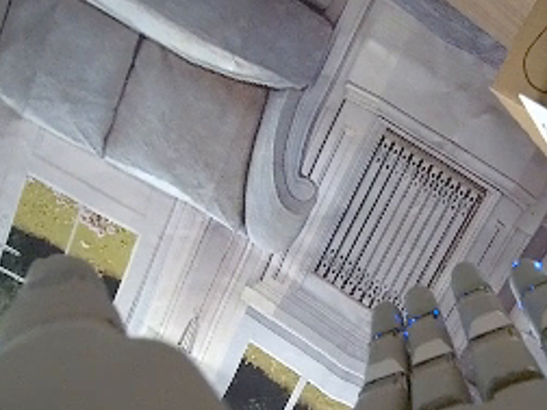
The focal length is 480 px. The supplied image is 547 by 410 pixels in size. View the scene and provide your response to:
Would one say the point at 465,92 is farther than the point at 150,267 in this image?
No

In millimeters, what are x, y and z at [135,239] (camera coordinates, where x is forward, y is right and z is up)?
(689, -174, -47)

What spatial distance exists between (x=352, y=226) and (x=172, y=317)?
11.03 inches

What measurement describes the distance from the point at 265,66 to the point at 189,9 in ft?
0.345

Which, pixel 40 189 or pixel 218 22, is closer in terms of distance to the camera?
pixel 218 22

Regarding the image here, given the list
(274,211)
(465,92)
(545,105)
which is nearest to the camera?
(545,105)

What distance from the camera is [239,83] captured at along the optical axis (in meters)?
0.634

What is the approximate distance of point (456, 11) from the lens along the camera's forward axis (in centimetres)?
54.0

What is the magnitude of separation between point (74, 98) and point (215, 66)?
7.09 inches

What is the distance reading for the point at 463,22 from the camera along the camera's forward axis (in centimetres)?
53.9

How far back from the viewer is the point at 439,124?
0.558 m

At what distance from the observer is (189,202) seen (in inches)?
26.36

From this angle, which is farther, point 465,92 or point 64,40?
point 64,40

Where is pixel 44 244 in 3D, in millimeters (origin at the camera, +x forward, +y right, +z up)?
(711, -292, -54)

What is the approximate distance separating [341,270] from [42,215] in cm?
39.9

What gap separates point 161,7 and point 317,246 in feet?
1.031

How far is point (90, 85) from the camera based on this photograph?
26.50 inches

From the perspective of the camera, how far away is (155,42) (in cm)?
64.9

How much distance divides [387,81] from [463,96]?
90 millimetres

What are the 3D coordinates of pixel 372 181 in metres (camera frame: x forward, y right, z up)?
(0.584, 0.123, 0.026)

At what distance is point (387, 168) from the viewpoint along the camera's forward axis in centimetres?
57.8

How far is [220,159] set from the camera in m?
0.650

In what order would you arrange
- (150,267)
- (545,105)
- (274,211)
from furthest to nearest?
1. (150,267)
2. (274,211)
3. (545,105)
